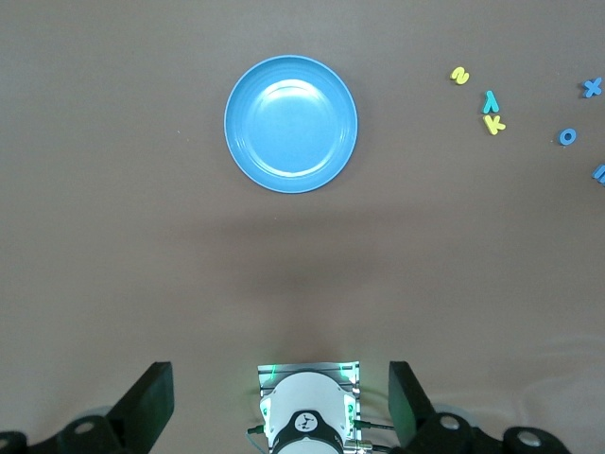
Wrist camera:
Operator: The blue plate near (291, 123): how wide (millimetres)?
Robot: 197 millimetres
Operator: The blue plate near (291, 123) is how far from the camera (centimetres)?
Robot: 55.4 centimetres
